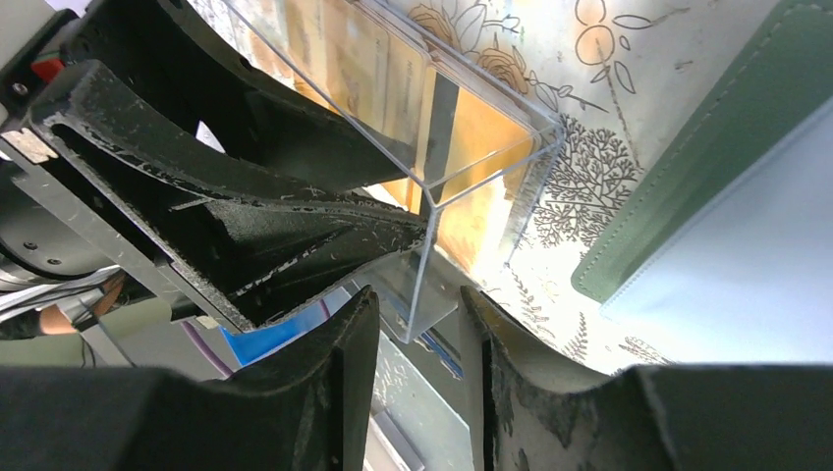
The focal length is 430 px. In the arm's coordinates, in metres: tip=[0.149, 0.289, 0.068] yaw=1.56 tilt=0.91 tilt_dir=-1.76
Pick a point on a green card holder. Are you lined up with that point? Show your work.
Green card holder: at (773, 85)
Spot straight below the gripper: (537, 220)
Offset right in the picture: about 0.057 m
Offset up in the picture: about 0.081 m
Picture right, in the arm's axes = (cos(yaw), sin(yaw)) = (cos(1.56), sin(1.56)) = (0.011, 1.000)
Picture up, in the arm's axes = (-sin(yaw), cos(yaw)) = (-1.000, 0.011)
Move = offset right * picture right + offset up * picture up = 0.057 * (0.011, 1.000) + 0.081 * (-1.000, 0.011) = (-0.080, 0.058) m
Target = tip + move = (0.149, 0.289) + (-0.080, 0.058) = (0.069, 0.347) m
Length of the move = sqrt((-0.080)^2 + 0.058^2) = 0.099 m
Lined up (within 0.02 m)? 0.099 >= 0.02, so no
